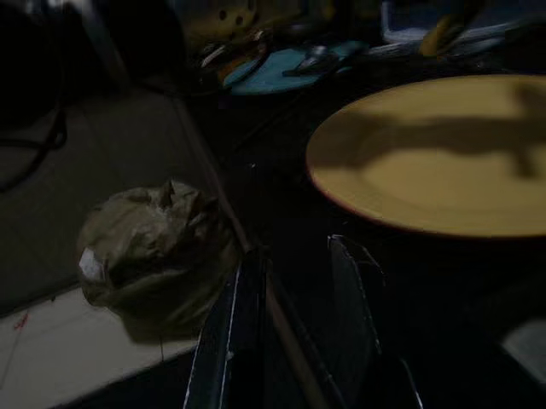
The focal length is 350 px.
(1) Distance from camera to pixel x=107, y=224: does it exceed 30 inches?
[A] No
[B] Yes
Solution: B
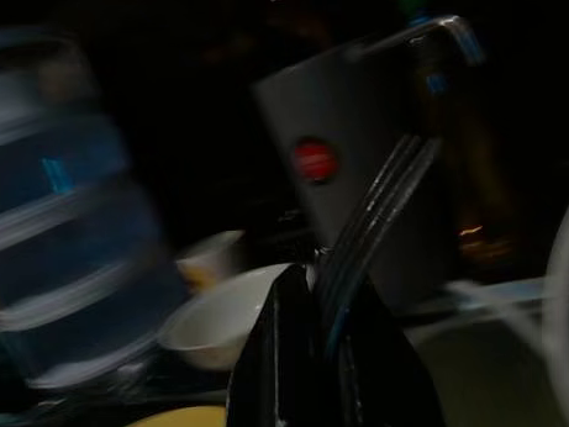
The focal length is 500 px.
(2) Distance from camera to pixel x=78, y=290: does it exceed 40 inches?
[A] Yes
[B] No
Solution: B
